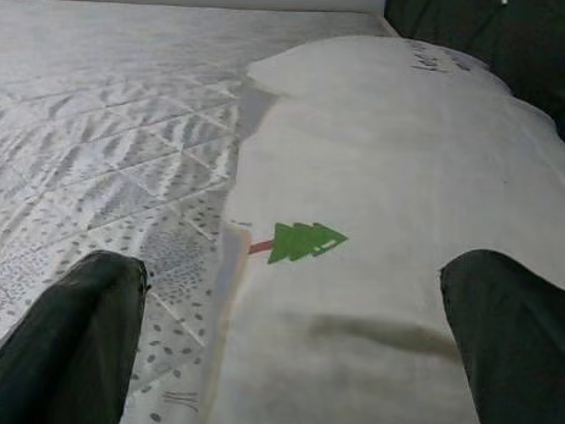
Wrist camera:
- Tell me the distance from the camera to point (191, 44).
- ~1083 mm
- Tell me the distance from the camera to point (470, 209).
- ~300 mm
- Let me know the depth of point (229, 181).
- ~628 mm
- How big is the depth gap between point (535, 49) and point (171, 363)?
- ~261 mm
- How much distance lies between point (3, 296) and point (429, 50), point to point?
- ~479 mm
- Of point (3, 296) and point (429, 50), which one is farther from the camera?
- point (429, 50)
- Let me check the distance from point (191, 44) to point (229, 181).
- ~571 mm
